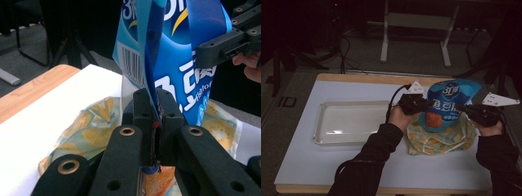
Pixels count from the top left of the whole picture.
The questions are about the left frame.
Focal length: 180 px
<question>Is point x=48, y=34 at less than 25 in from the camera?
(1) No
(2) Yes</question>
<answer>(1)</answer>
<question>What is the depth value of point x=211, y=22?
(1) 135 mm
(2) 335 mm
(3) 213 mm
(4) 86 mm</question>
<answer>(1)</answer>
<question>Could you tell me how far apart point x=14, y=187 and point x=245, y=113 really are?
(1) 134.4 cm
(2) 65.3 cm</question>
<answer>(1)</answer>
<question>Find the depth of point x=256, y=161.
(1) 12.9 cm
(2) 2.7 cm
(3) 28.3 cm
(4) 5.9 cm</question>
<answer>(4)</answer>
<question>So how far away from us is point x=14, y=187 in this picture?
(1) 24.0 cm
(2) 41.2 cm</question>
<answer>(1)</answer>
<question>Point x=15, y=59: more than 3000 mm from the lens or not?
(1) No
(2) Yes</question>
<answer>(1)</answer>
